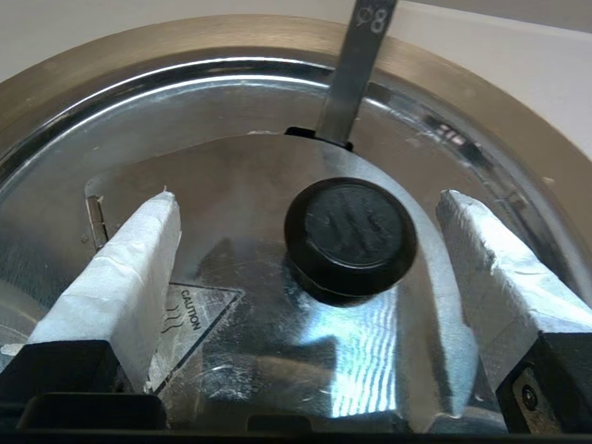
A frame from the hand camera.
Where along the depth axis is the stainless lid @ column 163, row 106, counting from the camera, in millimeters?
181 mm.
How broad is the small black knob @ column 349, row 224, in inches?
1.6 in.
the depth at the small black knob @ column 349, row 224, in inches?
4.9 in.
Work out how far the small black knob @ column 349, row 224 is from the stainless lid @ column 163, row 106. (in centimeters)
10.7 cm.
